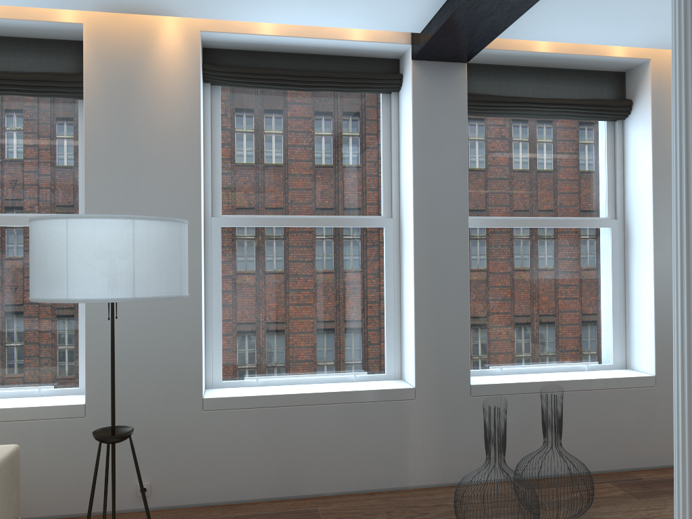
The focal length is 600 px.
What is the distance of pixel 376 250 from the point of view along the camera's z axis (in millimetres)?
4346

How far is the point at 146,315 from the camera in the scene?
3.72 meters

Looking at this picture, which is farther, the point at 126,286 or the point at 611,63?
the point at 611,63

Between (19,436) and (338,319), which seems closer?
(19,436)

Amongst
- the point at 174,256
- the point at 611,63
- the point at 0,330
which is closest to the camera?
the point at 174,256

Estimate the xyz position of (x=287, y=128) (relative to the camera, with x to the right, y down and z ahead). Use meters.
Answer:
(-0.42, -0.94, 4.27)

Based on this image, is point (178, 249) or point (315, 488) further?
point (315, 488)

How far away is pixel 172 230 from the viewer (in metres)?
2.71

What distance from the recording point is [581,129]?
4704 millimetres

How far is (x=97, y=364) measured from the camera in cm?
366

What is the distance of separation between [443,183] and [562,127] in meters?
1.28

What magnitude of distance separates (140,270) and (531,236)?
3.06 metres

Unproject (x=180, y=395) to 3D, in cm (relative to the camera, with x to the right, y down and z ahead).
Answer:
(-103, 85, 375)

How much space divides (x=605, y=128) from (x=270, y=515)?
3.77 metres

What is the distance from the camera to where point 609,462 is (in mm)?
4304

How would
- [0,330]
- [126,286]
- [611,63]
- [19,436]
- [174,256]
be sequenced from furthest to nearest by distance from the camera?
[611,63]
[0,330]
[19,436]
[174,256]
[126,286]

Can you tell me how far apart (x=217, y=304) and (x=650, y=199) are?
3235mm

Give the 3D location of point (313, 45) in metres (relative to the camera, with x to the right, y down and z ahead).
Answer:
(-0.22, -1.45, 4.06)

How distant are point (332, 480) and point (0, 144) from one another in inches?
122

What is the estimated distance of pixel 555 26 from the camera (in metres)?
3.78

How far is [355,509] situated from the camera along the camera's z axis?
3696 millimetres

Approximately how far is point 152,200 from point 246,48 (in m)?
1.26

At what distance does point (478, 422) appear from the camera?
4121mm
